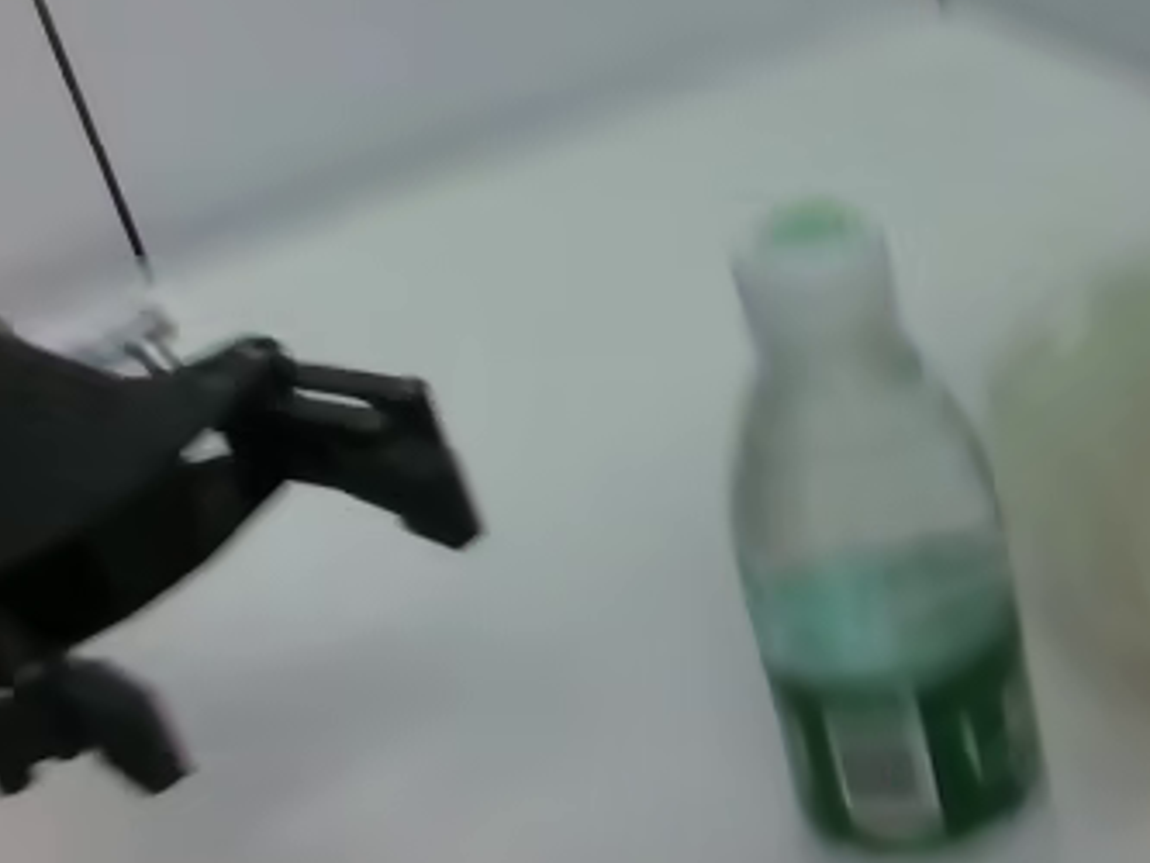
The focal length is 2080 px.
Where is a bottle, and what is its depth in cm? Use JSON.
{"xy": [868, 522], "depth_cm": 44.5}
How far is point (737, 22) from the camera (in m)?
1.034
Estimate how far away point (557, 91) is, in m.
1.006
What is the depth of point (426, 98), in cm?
98.0
